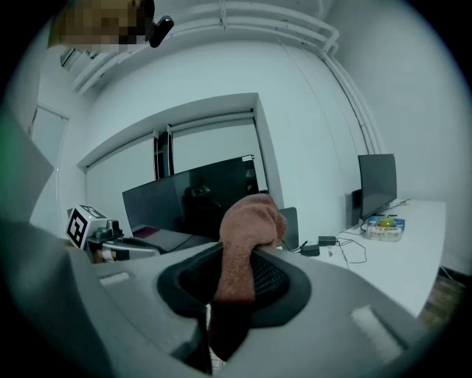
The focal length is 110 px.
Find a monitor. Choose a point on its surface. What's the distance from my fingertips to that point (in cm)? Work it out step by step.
Where the fingertips would meet: at (230, 240), depth ≈ 10.7 cm
Monitor: at (190, 201), depth ≈ 31.9 cm
Forward = object depth - fingertip depth = 31.9 - 10.7 = 21.2 cm
Right of the fingertips ≈ -13.2 cm
Down from the fingertips ≈ -1.4 cm
Total distance = sqrt(forward^2 + right^2 + down^2) = sqrt(21.2^2 + (-13.2)^2 + (-1.4)^2) = 25.0 cm
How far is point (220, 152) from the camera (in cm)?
82.3
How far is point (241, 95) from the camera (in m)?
0.65
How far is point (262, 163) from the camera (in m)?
0.83
